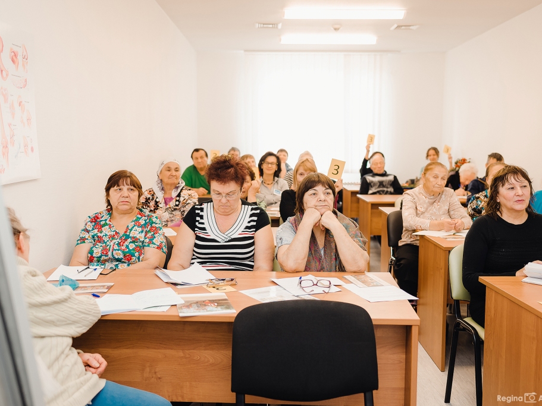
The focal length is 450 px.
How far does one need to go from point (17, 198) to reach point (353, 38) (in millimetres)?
6058

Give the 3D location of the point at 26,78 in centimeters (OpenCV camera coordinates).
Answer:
(-125, -64, 233)

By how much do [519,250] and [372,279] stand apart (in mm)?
878

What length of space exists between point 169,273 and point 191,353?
484 mm

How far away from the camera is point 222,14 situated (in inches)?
230

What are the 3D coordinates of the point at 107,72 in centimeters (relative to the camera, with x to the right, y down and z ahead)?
(-130, -104, 362)

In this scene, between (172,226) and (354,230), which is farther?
(172,226)

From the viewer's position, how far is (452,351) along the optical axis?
248 centimetres

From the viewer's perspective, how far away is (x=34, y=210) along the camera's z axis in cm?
245

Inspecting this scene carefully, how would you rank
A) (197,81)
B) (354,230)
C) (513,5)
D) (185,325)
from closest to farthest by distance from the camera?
(185,325) < (354,230) < (513,5) < (197,81)

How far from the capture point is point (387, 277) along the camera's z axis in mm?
2138

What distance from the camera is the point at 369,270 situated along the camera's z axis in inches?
192

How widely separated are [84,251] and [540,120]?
524 centimetres

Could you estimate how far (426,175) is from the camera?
3.74 meters

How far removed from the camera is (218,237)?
250 centimetres

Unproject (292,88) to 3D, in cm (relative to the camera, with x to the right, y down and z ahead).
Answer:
(40, -214, 841)

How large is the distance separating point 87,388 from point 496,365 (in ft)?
5.69

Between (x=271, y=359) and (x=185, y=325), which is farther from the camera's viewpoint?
(x=185, y=325)

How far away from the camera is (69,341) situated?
1.47 metres

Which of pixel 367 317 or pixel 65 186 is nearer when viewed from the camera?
pixel 367 317

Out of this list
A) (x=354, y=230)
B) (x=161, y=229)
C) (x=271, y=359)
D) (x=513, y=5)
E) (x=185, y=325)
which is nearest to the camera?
(x=271, y=359)

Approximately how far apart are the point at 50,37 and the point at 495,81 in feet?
19.6

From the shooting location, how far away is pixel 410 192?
3.85m
